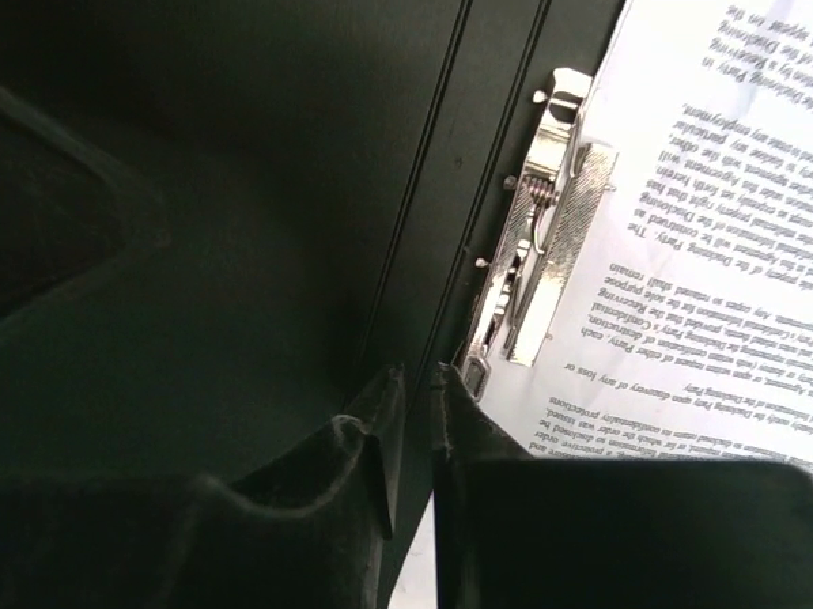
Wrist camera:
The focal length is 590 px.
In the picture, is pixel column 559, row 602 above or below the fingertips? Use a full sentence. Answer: In the picture, pixel column 559, row 602 is below the fingertips.
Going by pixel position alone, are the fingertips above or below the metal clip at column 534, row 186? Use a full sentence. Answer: In the image, the fingertips are below the metal clip at column 534, row 186.
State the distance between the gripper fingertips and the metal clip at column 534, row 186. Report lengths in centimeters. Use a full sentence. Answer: The distance from the fingertips to the metal clip at column 534, row 186 is 6.4 cm.
